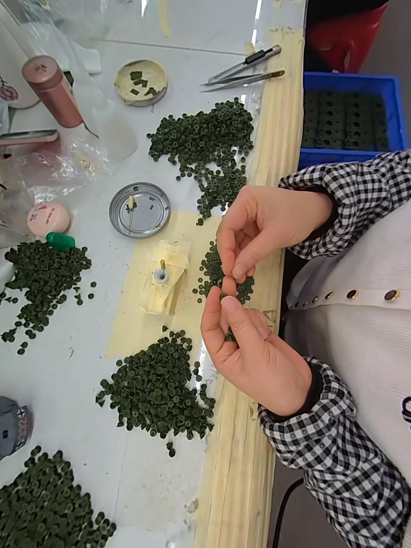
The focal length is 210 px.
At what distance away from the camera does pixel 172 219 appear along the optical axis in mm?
290

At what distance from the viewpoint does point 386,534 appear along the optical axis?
18.8 centimetres

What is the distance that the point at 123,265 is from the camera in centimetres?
27.8

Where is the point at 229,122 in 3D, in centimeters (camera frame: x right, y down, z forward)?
(3.4, -21.4, 30.2)

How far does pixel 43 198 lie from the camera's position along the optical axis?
0.872 ft

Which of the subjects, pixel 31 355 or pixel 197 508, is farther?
pixel 31 355

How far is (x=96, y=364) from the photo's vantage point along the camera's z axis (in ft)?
0.82

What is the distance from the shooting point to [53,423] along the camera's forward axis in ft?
0.78

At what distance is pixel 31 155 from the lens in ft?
0.90

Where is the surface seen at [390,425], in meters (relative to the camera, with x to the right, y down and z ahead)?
(0.135, 0.110, 0.156)

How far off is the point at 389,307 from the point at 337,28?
4.074ft

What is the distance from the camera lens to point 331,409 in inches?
6.51

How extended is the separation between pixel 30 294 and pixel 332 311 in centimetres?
35.8

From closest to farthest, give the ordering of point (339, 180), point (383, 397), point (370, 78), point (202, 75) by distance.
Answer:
point (383, 397), point (339, 180), point (202, 75), point (370, 78)

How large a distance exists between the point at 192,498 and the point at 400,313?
0.890 ft

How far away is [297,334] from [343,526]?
195mm

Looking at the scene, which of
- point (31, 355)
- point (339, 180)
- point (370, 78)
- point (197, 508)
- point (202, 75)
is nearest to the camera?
point (339, 180)

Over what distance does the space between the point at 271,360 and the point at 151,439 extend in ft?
0.54

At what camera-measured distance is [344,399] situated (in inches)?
6.90

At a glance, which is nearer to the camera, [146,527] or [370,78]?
[146,527]

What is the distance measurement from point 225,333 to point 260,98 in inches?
14.01

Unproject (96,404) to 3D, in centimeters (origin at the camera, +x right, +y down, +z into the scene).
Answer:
(-12.4, 14.8, 24.2)

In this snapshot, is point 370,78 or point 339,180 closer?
point 339,180
